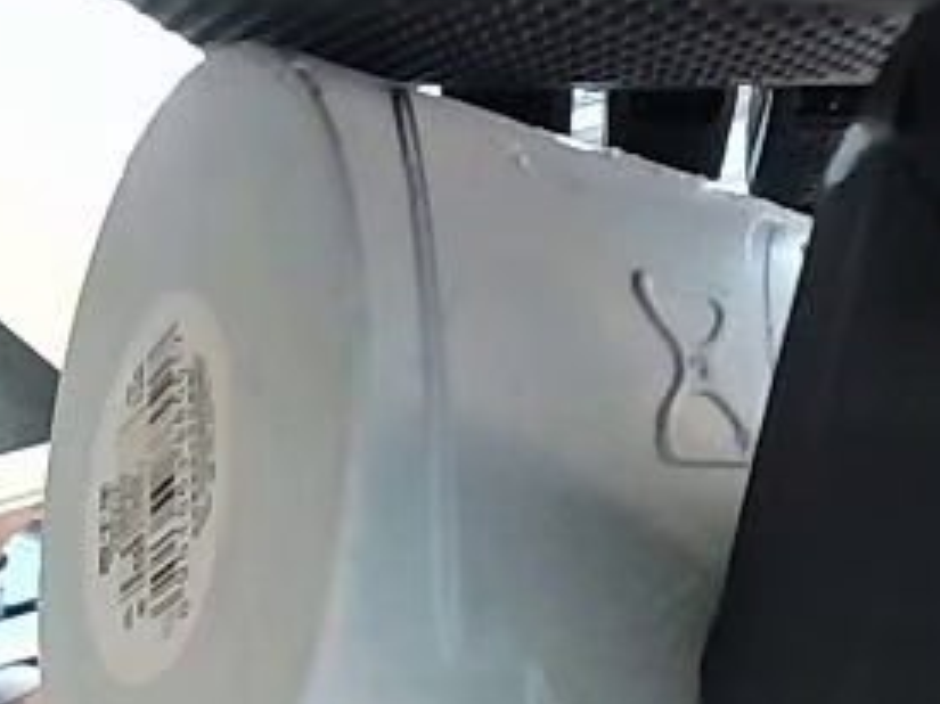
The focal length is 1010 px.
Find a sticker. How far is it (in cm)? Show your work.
Pixel: (158, 504)
Opposite edges: (140, 680), (179, 296)
Apparent size = √((179 - 140)² + (680 - 296)²) = 386 px
True size ≈ 2.9 cm
Depth = focal length · true size / apparent size = 1010 · 2.9 / 386 = 7.6 cm
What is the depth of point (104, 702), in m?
0.079
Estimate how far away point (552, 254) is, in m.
0.073
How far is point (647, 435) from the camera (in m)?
0.073
